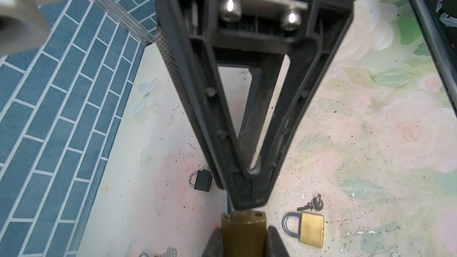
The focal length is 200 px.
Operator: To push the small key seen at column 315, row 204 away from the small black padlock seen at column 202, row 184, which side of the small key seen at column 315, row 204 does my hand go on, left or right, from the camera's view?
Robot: left
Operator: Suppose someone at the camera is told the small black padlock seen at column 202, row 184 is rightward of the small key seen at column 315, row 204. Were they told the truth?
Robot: no
